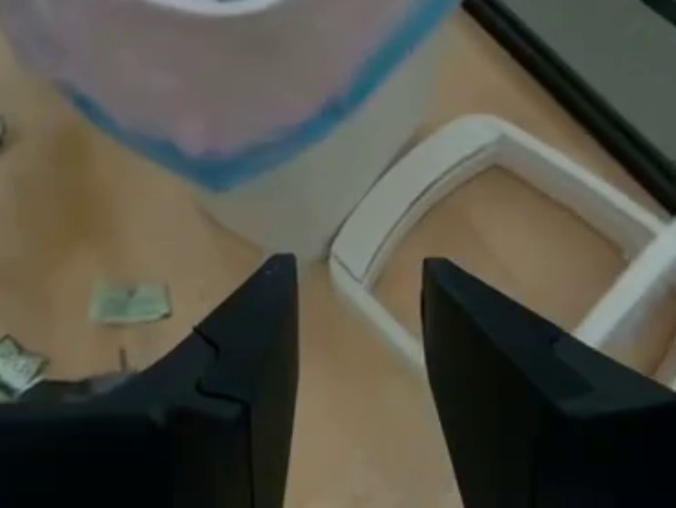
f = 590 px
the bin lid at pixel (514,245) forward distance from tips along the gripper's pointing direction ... 29.9 cm
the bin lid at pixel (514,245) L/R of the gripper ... right
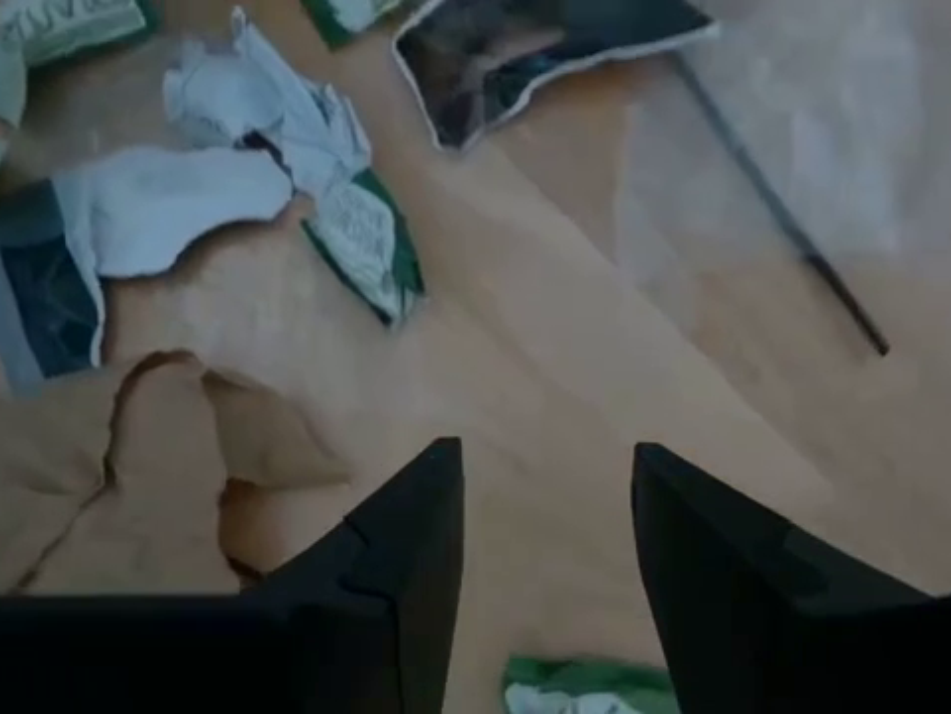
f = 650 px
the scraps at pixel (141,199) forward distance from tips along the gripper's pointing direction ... 11.0 cm
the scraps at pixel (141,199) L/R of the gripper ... left
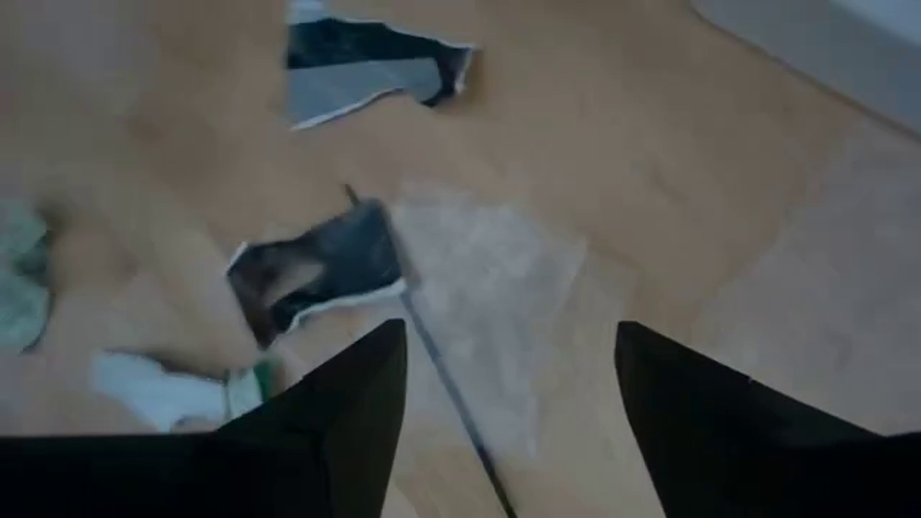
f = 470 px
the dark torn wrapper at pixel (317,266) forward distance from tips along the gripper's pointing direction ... 11.4 cm
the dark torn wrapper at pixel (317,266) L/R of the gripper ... left
